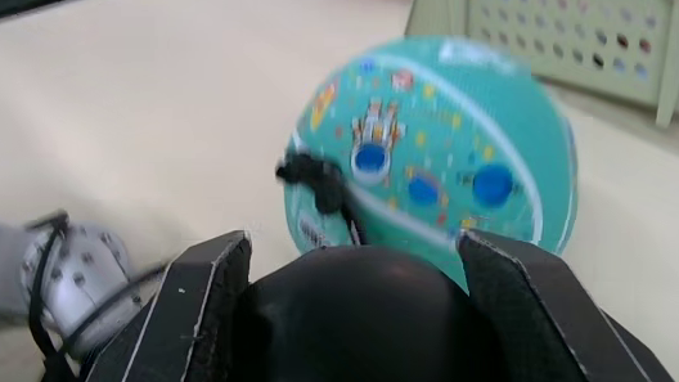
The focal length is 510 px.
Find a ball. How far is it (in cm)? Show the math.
Pixel: (443, 135)
Edges: (365, 236), (536, 81)
Size in the image = √((536 − 365)² + (236 − 81)²) = 231 px
Physical size ≈ 12.3 cm
Distance from the camera = focal length × physical size / size in the image = 510 × 12.3 / 231 = 27.2 cm
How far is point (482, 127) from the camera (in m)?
0.248
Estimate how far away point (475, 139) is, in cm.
24.9
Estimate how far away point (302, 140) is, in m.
0.295
